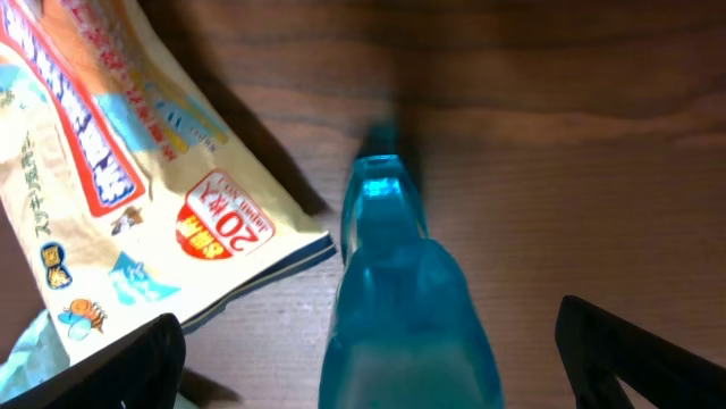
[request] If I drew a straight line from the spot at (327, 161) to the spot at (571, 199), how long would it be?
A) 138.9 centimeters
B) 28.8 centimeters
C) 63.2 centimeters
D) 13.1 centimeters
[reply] D) 13.1 centimeters
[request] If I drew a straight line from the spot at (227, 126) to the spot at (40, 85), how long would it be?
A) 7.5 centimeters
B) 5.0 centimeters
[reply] A) 7.5 centimeters
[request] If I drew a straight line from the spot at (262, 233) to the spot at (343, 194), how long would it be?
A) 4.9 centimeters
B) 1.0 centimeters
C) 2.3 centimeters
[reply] A) 4.9 centimeters
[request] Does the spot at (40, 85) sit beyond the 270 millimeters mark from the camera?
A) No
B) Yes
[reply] A) No
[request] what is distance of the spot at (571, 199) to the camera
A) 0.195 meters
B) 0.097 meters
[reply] A) 0.195 meters
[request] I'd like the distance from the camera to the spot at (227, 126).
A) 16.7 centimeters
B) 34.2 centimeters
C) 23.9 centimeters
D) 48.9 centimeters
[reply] A) 16.7 centimeters
